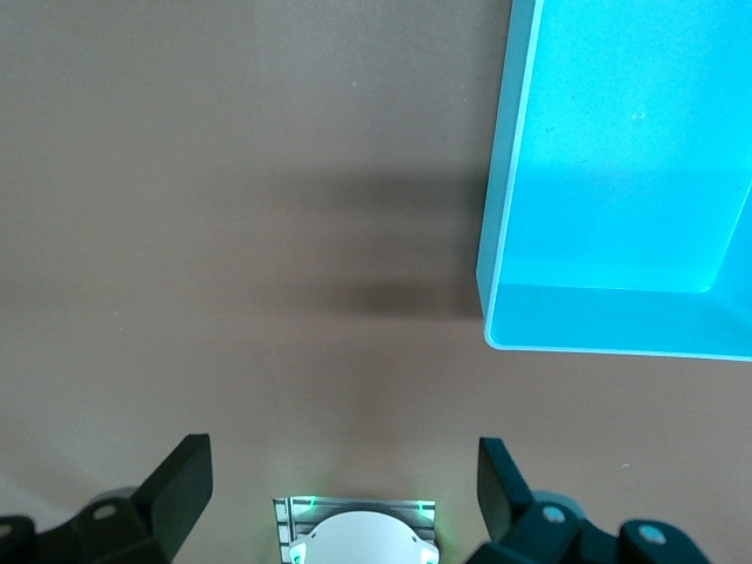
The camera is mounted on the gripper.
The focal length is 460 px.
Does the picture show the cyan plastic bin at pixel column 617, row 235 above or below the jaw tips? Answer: above
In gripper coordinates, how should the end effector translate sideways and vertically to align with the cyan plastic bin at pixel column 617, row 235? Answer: 0.224 m right, 0.074 m up
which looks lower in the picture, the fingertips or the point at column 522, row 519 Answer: the point at column 522, row 519
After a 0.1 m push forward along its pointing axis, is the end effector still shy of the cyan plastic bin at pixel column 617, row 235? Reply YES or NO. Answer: YES
